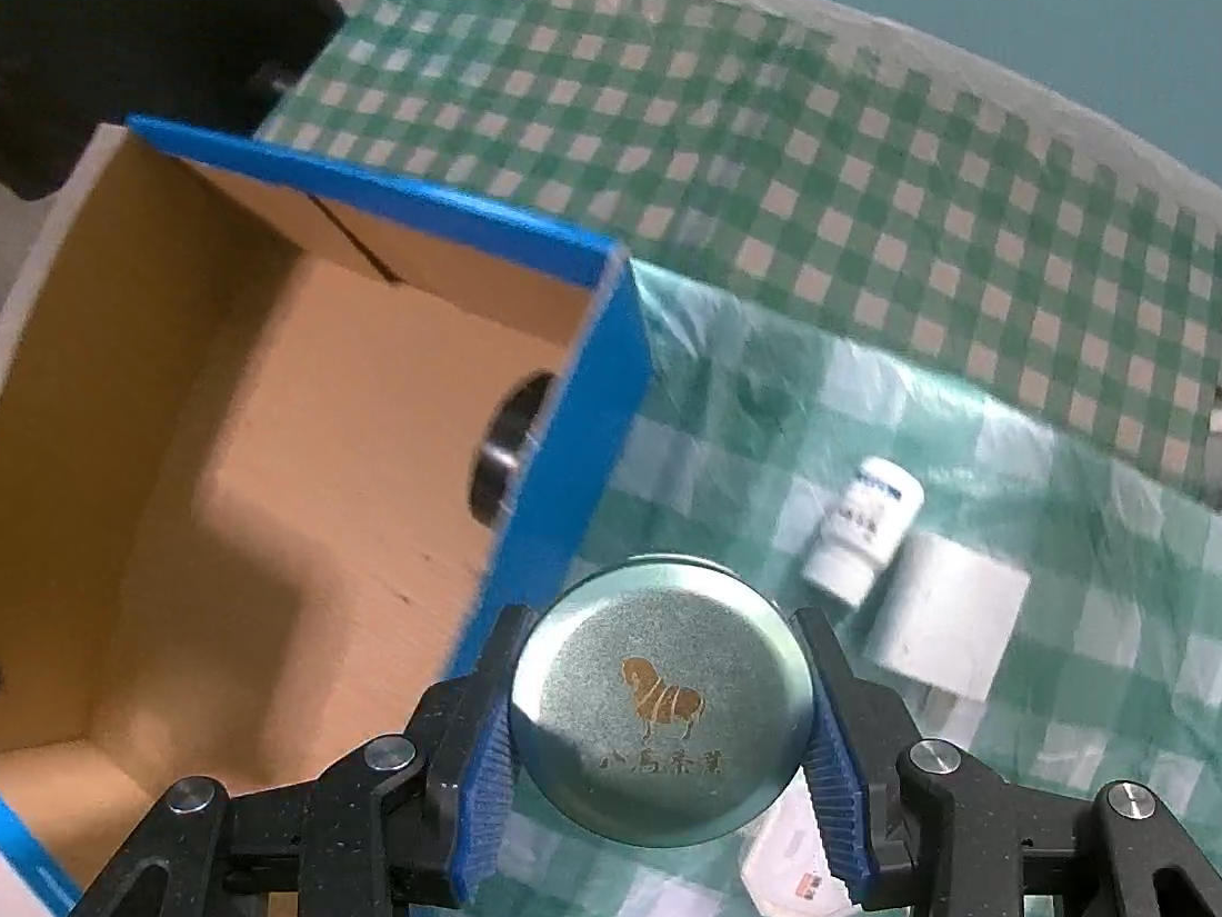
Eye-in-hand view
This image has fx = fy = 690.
**Question:** Would panning the wrist camera slightly right bring the white bottle located at column 870, row 519 nearer the image centre?
**Answer:** yes

**Question:** If the camera pans right, will the box located at column 217, row 555 drift toward the middle of the frame?
**Answer:** no

